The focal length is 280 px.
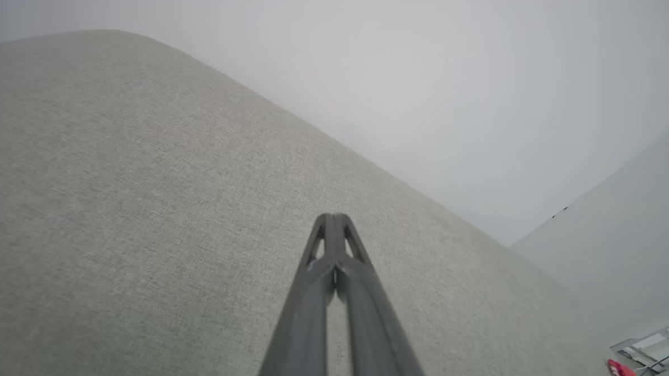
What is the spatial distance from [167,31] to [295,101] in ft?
0.946

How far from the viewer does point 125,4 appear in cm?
51.9

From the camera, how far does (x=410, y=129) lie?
2.104ft

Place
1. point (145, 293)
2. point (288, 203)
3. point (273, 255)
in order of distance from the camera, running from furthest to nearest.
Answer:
point (288, 203)
point (273, 255)
point (145, 293)

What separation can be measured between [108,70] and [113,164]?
0.541 feet

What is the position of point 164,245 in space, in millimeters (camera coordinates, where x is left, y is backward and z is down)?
(117, -191, 39)

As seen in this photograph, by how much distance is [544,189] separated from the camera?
2.334 feet

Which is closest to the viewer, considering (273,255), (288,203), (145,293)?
(145,293)

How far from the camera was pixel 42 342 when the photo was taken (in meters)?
0.131

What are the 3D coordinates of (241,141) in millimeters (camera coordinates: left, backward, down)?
(106, -315, -53)

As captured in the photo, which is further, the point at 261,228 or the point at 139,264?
the point at 261,228

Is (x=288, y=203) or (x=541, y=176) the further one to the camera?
(x=541, y=176)

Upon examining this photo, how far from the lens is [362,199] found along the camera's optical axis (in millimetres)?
358

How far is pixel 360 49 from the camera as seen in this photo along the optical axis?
548mm

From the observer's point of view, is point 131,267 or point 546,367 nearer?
point 131,267

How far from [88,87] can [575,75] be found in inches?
31.58

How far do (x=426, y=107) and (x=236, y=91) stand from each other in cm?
40.0

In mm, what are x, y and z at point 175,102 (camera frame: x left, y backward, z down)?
(181, -312, -98)

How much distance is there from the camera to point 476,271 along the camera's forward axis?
0.386 meters

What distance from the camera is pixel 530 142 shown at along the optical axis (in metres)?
0.641

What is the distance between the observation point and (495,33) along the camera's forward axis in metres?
0.512

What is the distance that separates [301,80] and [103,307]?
0.531 m

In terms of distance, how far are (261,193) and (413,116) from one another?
0.461 meters
